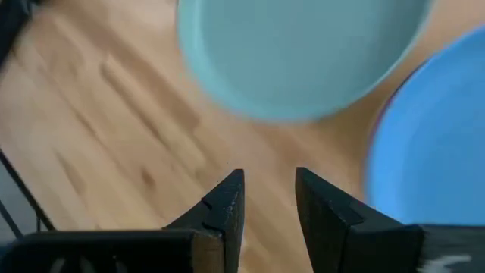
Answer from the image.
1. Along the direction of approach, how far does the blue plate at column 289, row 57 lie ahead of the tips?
4.8 inches
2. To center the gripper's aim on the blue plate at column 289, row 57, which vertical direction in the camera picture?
up
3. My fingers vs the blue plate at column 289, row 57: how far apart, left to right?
right: 1.0 inches
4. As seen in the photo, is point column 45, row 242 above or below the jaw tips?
below
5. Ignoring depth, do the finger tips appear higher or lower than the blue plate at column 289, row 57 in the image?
lower
